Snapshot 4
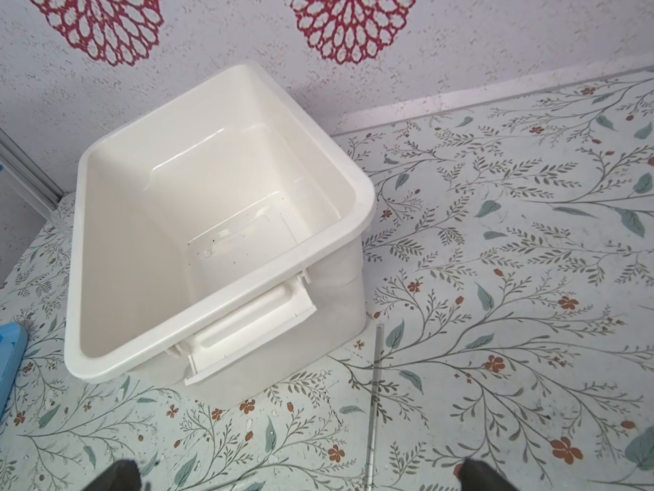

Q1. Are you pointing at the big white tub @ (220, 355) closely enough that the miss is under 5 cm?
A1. nope

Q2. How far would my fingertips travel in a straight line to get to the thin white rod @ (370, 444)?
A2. about 22.9 cm

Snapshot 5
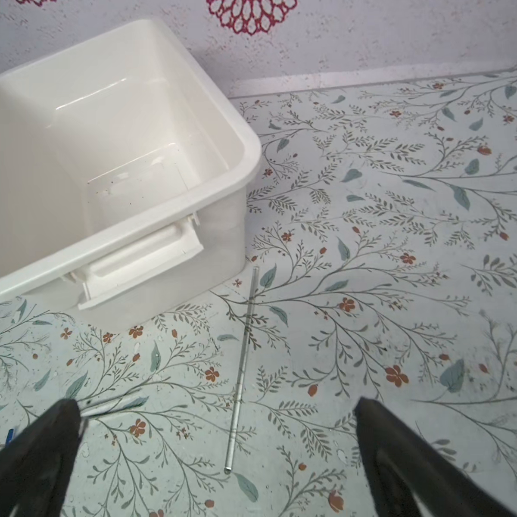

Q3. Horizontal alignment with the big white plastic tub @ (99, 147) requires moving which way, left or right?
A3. left

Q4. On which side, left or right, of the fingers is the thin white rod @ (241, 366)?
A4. right

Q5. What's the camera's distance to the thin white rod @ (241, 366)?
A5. about 30.4 cm

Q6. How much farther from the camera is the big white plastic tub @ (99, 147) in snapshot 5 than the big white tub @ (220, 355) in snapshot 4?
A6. 22.0 cm

